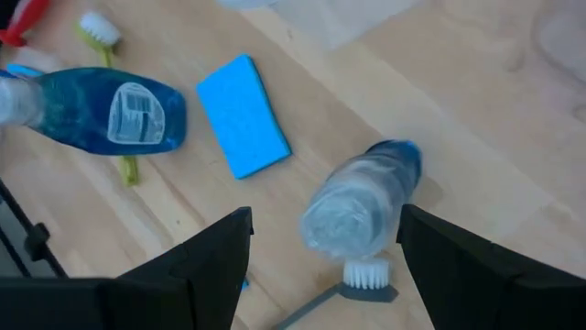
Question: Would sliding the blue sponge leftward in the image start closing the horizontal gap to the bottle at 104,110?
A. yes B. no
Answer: A.

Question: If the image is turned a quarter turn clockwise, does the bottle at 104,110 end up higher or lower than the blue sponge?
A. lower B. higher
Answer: B.

